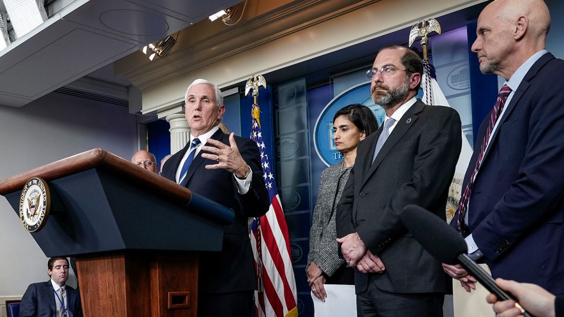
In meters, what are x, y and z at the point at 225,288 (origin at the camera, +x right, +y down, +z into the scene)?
(-0.21, 0.48, 1.93)

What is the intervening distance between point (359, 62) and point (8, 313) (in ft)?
16.0

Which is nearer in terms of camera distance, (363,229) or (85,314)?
(85,314)

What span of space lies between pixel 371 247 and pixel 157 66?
4.69 metres

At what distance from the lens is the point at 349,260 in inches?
80.7

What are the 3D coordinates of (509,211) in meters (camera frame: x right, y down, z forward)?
(0.63, 0.15, 1.47)

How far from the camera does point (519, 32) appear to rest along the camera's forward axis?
1.69 meters

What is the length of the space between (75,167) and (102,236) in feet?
0.67

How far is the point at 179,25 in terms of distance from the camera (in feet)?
15.2

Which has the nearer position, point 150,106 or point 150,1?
point 150,1

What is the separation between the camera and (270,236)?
4500 mm

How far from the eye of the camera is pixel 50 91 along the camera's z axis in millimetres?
6270

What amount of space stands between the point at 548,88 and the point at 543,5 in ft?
1.19

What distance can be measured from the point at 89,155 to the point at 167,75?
4.89m

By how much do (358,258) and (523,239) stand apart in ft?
2.18

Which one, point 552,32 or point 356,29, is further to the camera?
point 356,29

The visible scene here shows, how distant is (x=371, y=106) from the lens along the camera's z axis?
15.7ft

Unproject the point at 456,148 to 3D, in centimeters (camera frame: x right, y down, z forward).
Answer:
(68, -4, 204)

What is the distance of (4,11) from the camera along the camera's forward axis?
16.9ft

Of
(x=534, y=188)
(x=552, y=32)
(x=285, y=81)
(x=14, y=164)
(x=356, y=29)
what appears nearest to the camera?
(x=534, y=188)

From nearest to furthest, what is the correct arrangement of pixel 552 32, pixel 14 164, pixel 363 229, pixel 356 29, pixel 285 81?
1. pixel 363 229
2. pixel 552 32
3. pixel 356 29
4. pixel 285 81
5. pixel 14 164

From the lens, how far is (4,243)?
6.62m

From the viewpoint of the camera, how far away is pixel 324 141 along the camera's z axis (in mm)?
5078
